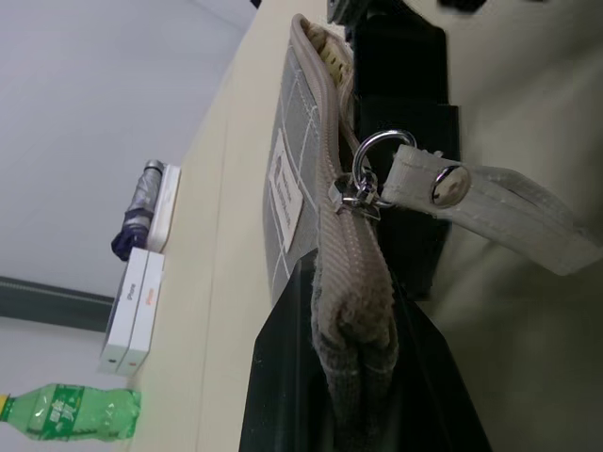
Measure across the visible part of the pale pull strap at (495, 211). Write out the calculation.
Physical span: about 1.2 cm
Opposite edges: (486, 236), (513, 171)
Apparent span = sqrt((513 - 486)^2 + (236 - 171)^2) = 70 px
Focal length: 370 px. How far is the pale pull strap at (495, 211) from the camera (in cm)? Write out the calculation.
Distance from the camera = focal length * physical span / apparent span = 370 * 1.2 / 70 = 6.3 cm
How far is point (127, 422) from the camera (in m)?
0.420
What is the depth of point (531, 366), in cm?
8.6
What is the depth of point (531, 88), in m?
0.101
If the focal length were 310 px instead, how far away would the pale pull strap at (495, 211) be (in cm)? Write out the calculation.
Distance from the camera = focal length * physical span / apparent span = 310 * 1.2 / 70 = 5.3 cm
